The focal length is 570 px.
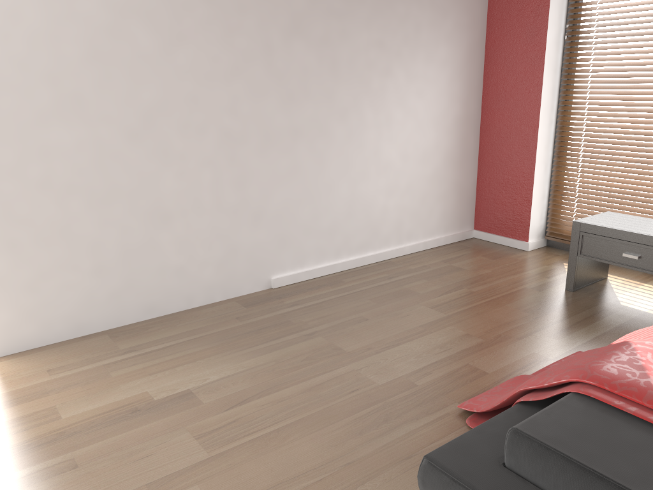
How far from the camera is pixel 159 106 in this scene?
281 cm

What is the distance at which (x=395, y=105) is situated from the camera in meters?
3.75

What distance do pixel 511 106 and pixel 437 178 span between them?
73cm

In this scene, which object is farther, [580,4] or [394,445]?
[580,4]

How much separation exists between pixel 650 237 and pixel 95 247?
2.82m

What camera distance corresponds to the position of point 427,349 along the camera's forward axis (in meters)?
2.64

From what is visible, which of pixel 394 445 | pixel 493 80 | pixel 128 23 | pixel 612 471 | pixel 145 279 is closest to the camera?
pixel 612 471

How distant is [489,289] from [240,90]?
6.07 feet

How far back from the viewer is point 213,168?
10.0 ft

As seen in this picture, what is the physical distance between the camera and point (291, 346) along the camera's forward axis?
106 inches

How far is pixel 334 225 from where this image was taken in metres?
3.65

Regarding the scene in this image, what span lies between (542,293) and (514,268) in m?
0.45

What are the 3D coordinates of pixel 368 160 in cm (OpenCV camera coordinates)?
(27, -55, 371)

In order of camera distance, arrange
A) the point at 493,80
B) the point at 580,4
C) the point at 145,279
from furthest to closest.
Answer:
the point at 493,80 → the point at 580,4 → the point at 145,279

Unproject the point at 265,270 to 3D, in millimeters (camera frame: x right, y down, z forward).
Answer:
(-367, 156, 3407)

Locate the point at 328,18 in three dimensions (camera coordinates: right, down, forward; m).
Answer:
(0.01, -1.32, 3.29)

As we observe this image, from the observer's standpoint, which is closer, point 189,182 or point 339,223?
point 189,182

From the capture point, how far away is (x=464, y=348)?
2.65 meters

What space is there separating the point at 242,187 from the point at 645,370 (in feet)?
7.16

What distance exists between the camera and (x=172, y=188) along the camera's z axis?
2943 millimetres

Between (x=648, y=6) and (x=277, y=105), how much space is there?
235 cm

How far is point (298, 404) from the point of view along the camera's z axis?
7.23 feet
